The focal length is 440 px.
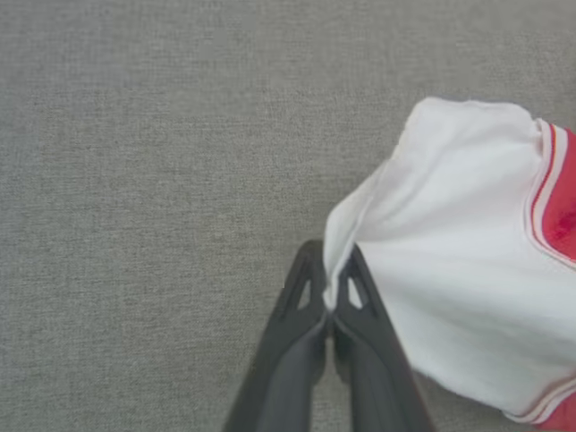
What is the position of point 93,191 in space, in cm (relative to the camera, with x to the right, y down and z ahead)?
(-9.4, -1.2, 21.5)

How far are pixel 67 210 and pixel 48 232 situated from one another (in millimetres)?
13

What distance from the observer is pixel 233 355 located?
0.20m

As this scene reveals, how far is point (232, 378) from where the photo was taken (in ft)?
0.63

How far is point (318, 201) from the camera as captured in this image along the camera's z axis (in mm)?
223

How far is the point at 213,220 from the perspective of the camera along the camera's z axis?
0.706 feet

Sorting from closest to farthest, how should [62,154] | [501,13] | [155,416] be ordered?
[155,416] → [62,154] → [501,13]

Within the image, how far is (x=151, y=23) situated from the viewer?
257 millimetres

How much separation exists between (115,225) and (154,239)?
0.02 m

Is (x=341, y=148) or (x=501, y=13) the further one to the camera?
(x=501, y=13)

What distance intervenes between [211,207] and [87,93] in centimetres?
9.3

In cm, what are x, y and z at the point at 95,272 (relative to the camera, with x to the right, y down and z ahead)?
(-8.8, 2.6, 20.3)

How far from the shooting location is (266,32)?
26.2cm

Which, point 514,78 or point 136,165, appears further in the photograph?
point 514,78

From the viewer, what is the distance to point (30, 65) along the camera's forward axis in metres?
0.24

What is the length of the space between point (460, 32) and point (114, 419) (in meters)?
0.29

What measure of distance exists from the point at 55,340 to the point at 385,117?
0.649ft

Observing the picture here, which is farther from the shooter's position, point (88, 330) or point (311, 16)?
point (311, 16)

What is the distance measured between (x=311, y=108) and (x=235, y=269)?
0.326 feet

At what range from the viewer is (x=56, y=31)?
9.85 inches

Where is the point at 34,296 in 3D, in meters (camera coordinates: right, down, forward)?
(-0.112, 0.036, 0.197)

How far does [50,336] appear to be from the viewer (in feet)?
0.63

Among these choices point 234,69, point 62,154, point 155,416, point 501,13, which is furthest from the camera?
point 501,13
